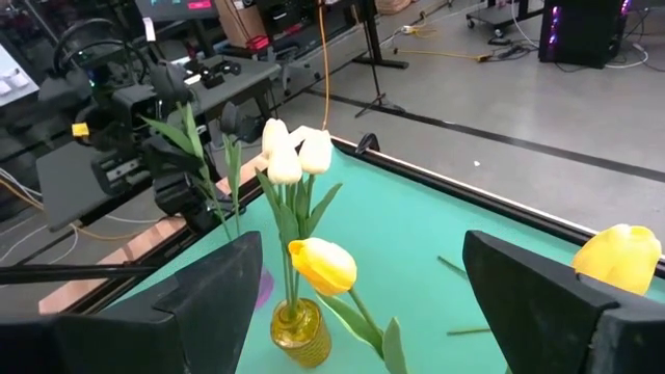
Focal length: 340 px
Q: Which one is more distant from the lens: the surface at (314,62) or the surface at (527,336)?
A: The surface at (314,62) is more distant.
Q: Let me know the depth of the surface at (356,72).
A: Roughly 3.6 metres.
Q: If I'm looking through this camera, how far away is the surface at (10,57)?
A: About 2.6 metres.
